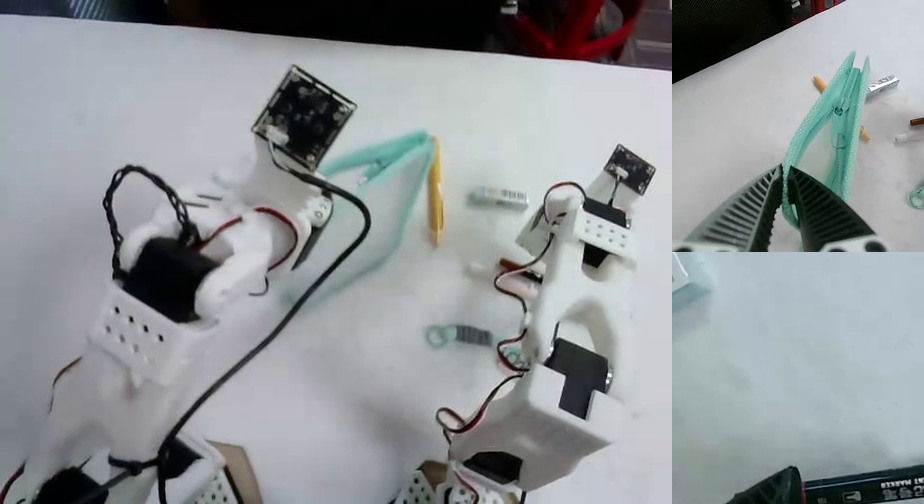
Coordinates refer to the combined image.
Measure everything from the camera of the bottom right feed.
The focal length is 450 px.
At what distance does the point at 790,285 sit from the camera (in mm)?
146

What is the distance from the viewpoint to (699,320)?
0.152m

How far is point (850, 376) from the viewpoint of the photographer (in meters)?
0.145

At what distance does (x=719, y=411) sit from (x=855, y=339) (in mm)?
52

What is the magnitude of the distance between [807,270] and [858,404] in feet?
0.150

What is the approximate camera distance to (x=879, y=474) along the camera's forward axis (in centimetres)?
14.0

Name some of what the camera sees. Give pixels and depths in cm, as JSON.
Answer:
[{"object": "black marker", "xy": [892, 488], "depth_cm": 13.7}]

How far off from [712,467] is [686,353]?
0.131 feet

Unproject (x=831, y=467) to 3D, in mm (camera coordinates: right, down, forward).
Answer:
(11, 30, 148)

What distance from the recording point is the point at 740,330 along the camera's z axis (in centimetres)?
15.0

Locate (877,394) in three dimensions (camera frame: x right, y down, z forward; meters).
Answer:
(0.026, 0.005, 0.144)

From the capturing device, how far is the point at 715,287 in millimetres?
151

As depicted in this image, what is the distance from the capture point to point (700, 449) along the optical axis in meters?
0.156

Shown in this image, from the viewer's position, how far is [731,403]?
0.152 m

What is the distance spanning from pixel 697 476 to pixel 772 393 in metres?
0.040
